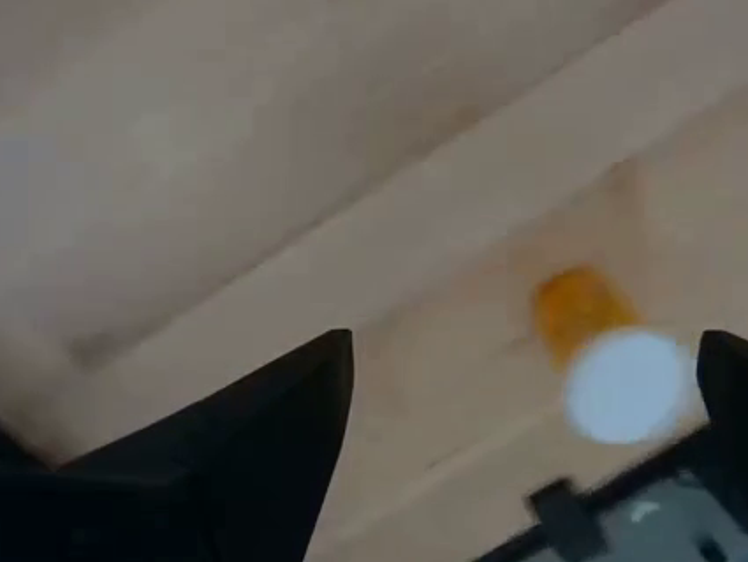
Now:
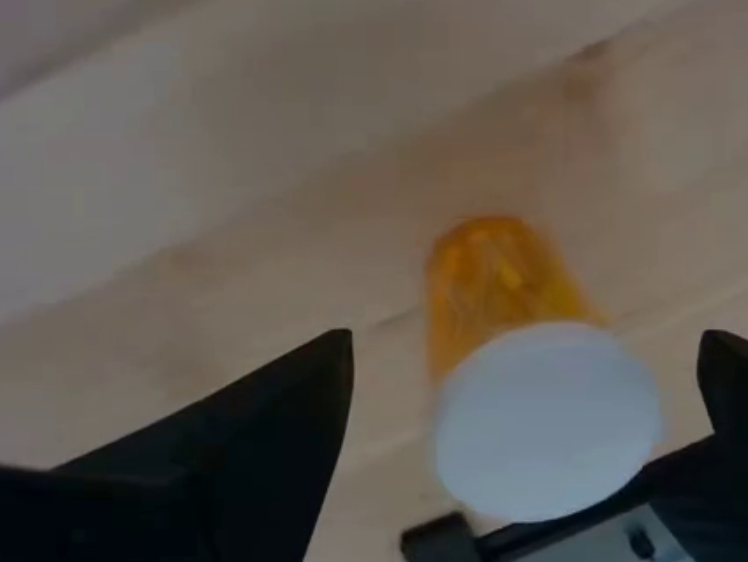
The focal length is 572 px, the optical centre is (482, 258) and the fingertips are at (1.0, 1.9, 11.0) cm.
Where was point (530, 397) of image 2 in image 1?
[615, 370]
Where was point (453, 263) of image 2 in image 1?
[550, 301]
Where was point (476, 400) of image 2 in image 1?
[587, 374]
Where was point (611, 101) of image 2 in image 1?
[640, 194]
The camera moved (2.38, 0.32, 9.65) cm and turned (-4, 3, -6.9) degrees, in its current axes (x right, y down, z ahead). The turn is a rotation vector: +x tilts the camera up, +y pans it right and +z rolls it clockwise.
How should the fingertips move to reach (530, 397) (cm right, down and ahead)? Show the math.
In image 1: (615, 370)
Lens distortion: small
Without the rotation = (615, 370) rotated by (4, -3, 6.9) degrees = (571, 341)
Parallax in y = 341 − 397 = -56 px
Pixels from centre = 341 − 258 = 83 px
Depth = (focal length × move down − pixels from centre × move ahead) / parallax = (572 × 0.32 − 83 × 9.65) / (-56) = (183.04 − 800.95) / (-56) = -617.91 / (-56) = 11.0 cm
Right of the camera = (x − centre x) × depth / focal length = (530 − 482) × 11.0 / 572 = 0.9 cm
Down from the camera = (y − centre y) × depth / focal length = (397 − 258) × 11.0 / 572 = 2.7 cm
From the fingertips = (right, down, depth) − fingertips = (0.9, 2.7, 11.0) − (1.0, 1.9, 11.0) = (-0.1, 0.8, 0.0) cm
Between the fingers? yes
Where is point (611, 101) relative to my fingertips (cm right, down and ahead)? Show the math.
In image 1: (640, 194)
Lens distortion: small
Without the rotation = (640, 194) rotated by (4, -3, 6.9) degrees = (618, 172)
Parallax in y = 172 − 101 = 71 px
Pixels from centre = 172 − 258 = -86 px
Depth = (focal length × move down − pixels from centre × move ahead) / parallax = (572 × 0.32 − (-86) × 9.65) / 71 = (183.04 − (-829.9)) / 71 = 1012.94 / 71 = 14.3 cm
Right of the camera = (x − centre x) × depth / focal length = (611 − 482) × 14.3 / 572 = 3.2 cm
Down from the camera = (y − centre y) × depth / focal length = (101 − 258) × 14.3 / 572 = -3.9 cm
From the fingertips = (right, down, depth) − fingertips = (3.2, -3.9, 14.3) − (1.0, 1.9, 11.0) = (2.2, -5.8, 3.3) cm
Between the fingers? no
